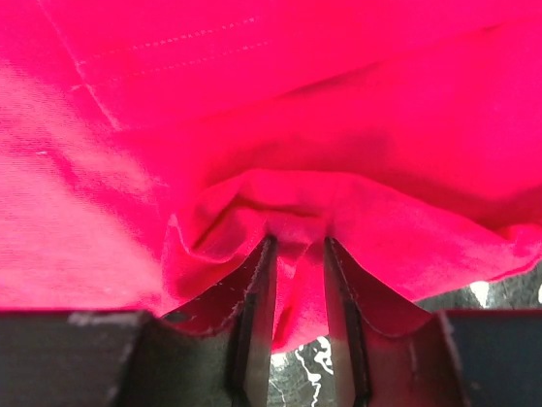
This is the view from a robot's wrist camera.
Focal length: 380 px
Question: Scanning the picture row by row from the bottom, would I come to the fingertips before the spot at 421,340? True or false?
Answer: False

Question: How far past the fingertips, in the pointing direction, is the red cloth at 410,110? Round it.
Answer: 2 cm

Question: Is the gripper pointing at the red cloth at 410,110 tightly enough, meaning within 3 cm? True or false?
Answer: False

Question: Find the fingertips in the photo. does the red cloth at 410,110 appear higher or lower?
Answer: Higher

